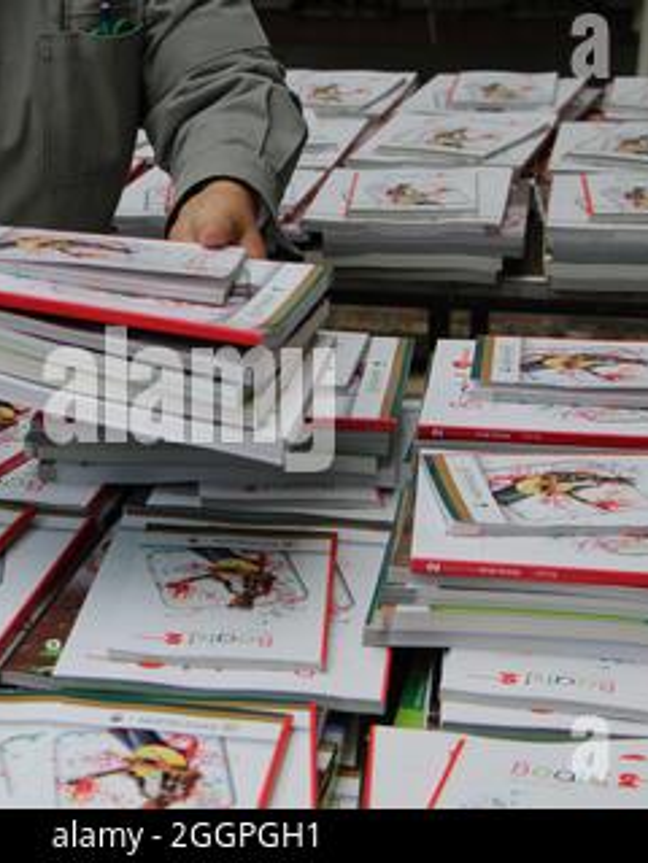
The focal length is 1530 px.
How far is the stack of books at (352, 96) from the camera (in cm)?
297.5
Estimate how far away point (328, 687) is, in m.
1.092
